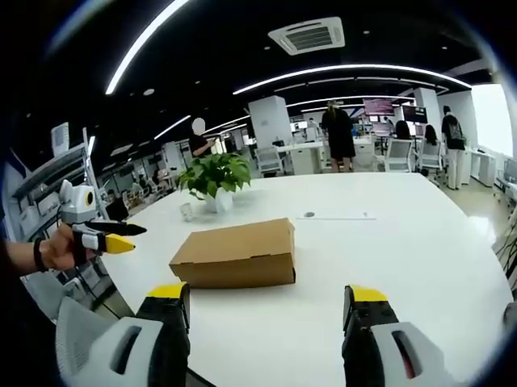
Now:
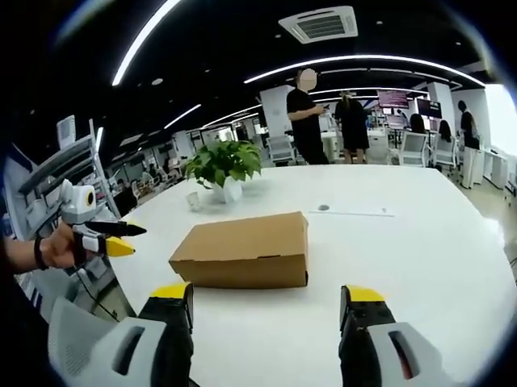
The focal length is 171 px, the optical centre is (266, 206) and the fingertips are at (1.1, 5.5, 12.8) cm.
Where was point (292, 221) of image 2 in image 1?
[279, 226]
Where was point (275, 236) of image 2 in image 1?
[265, 239]
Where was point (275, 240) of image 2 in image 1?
[265, 242]
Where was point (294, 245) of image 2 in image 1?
[282, 246]
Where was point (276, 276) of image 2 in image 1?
[266, 275]
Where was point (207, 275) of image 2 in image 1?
[203, 276]
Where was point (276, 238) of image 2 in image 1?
[266, 240]
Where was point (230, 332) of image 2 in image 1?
[225, 328]
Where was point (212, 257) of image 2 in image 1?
[209, 259]
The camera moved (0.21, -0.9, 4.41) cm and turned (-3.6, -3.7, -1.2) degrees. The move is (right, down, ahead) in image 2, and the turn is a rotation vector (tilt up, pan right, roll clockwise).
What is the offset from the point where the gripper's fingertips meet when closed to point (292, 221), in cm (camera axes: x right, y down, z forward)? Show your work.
Same point in image 1: (279, 226)
Lens distortion: small
Corrected for the turn = (279, 226) rotated by (3.6, 3.7, 1.2) degrees = (290, 216)
Parallax in y = 216 − 221 = -5 px, too small to triangulate
Depth by eye ≈ 37.1 cm
Right of the camera = (x − centre x) × depth ÷ focal length = (292 − 266) × 37.1 ÷ 171 = 5.6 cm
Down from the camera = (y − centre y) × depth ÷ focal length = (221 − 206) × 37.1 ÷ 171 = 3.3 cm
Offset = (right, down, depth) − fingertips = (5.6, 3.3, 37.1) − (1.1, 5.5, 12.8) = (4.5, -2.2, 24.3) cm
Between the fingers? no
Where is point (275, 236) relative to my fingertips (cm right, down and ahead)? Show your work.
Same point in image 1: (265, 239)
Lens distortion: small
Corrected for the turn = (265, 239) rotated by (3.6, 3.7, 1.2) degrees = (275, 228)
Parallax in y = 228 − 236 = -8 px, too small to triangulate
Depth by eye ≈ 33.3 cm
Right of the camera ≈ 1.9 cm
Down from the camera ≈ 5.9 cm
Offset = (right, down, depth) − fingertips = (1.9, 5.9, 33.3) − (1.1, 5.5, 12.8) = (0.8, 0.4, 20.5) cm
Between the fingers? no
